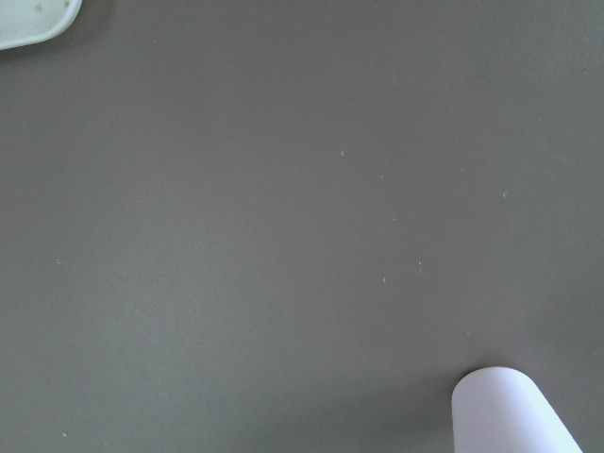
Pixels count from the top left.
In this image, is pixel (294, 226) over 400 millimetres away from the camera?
no
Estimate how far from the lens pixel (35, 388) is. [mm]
355 millimetres
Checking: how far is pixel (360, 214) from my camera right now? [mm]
265 millimetres
